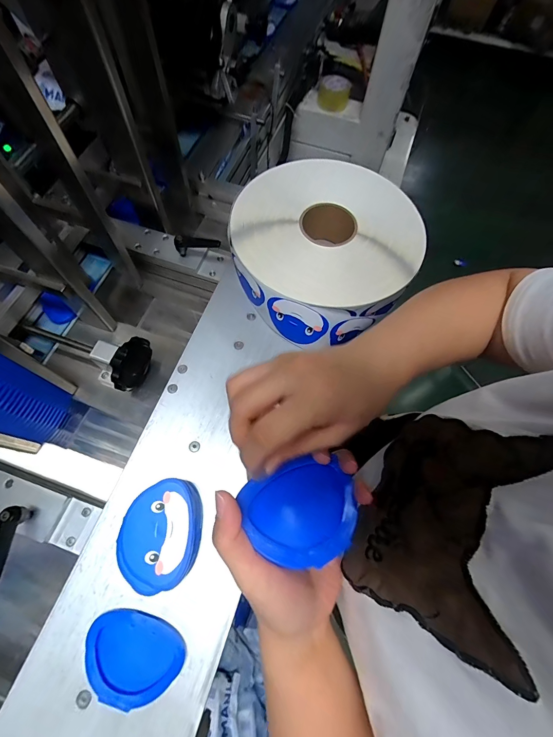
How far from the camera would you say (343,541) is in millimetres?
219

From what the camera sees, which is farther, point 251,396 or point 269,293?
point 269,293

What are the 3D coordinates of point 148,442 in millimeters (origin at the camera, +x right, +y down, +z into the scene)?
(-158, 92, 399)

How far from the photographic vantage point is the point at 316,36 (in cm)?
86.0

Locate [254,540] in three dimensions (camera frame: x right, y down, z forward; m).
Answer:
(-0.014, 0.108, 0.202)

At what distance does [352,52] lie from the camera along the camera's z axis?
34.73 inches

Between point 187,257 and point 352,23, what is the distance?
86.9 centimetres

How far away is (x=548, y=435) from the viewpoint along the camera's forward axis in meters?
0.193

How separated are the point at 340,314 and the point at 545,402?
245 millimetres

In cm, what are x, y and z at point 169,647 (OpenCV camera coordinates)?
(-10.7, 27.8, 32.1)

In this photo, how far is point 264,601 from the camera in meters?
0.191

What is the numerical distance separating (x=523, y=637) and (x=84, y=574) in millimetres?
384

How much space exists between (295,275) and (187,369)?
7.62 inches

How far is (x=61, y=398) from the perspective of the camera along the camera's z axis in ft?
1.426

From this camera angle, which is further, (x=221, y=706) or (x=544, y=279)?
(x=221, y=706)

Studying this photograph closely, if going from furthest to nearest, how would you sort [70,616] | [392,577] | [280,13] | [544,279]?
[280,13]
[70,616]
[544,279]
[392,577]

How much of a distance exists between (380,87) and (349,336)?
0.744 metres

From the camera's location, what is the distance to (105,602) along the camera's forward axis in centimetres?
33.4

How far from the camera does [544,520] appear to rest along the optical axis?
17.5 cm

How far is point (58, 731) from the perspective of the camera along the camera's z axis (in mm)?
295

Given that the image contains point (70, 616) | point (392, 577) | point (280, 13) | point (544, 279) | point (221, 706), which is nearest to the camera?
point (392, 577)

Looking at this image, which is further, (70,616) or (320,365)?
(70,616)

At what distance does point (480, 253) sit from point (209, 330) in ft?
5.592
